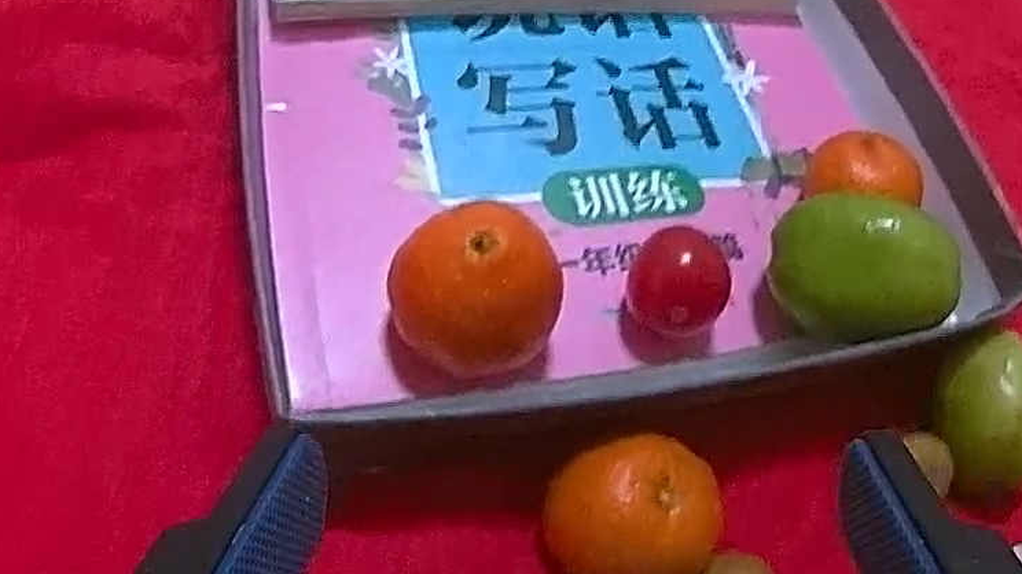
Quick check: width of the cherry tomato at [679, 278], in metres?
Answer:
0.026
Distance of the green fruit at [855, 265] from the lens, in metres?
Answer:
0.212
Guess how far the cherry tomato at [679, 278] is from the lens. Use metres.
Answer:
0.210
